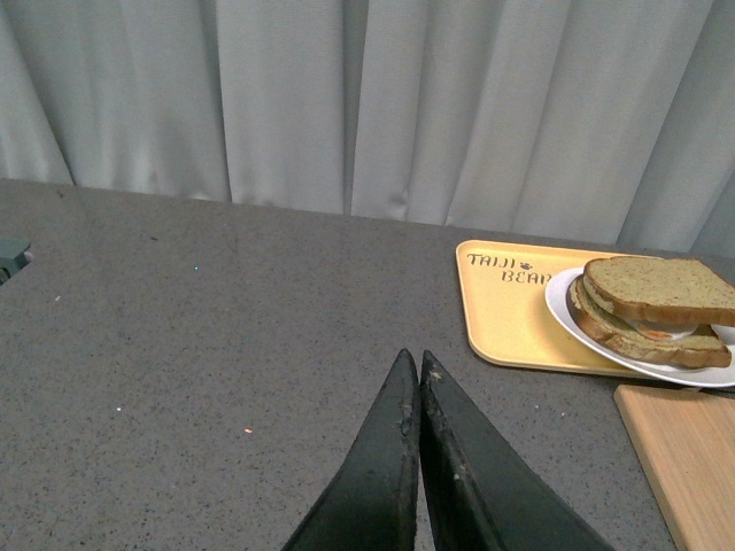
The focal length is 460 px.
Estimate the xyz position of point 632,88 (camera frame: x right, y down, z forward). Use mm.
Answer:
(322, -235, 551)

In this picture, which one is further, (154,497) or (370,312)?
(370,312)

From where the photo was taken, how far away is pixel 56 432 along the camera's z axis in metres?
0.368

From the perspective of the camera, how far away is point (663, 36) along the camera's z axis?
1.688 feet

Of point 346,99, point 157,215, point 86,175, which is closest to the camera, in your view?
point 346,99

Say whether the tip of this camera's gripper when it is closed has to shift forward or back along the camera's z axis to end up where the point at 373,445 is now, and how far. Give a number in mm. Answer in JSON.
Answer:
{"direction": "back", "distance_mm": 33}

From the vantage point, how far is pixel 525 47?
526 mm

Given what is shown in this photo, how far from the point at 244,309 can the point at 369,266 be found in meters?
0.170

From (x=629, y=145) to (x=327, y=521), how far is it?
67.3cm

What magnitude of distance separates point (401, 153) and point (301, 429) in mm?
402

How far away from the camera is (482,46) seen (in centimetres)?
54.5

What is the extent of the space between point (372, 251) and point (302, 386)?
9.87 inches

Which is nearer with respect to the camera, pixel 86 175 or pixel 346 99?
pixel 346 99

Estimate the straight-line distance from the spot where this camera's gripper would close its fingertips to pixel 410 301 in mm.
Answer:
440

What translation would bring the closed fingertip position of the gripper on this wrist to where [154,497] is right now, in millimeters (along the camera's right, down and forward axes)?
(-165, 138, 228)

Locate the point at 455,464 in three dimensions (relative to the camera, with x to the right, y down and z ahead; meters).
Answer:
(0.013, 0.027, 0.068)

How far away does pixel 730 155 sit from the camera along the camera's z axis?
0.590m

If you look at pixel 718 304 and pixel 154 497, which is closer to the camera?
pixel 154 497

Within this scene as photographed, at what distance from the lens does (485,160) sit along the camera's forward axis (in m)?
0.617

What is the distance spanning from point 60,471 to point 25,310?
22.7 cm

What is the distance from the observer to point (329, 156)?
25.53 inches

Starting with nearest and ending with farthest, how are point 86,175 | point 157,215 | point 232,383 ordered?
1. point 232,383
2. point 157,215
3. point 86,175

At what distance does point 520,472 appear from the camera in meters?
0.065

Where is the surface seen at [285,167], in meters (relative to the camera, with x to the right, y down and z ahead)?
(-0.118, -0.167, 0.664)

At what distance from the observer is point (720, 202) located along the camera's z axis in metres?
0.651

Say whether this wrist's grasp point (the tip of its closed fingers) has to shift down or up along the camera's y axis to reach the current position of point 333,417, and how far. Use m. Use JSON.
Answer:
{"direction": "down", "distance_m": 0.099}

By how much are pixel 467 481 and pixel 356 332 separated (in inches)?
16.83
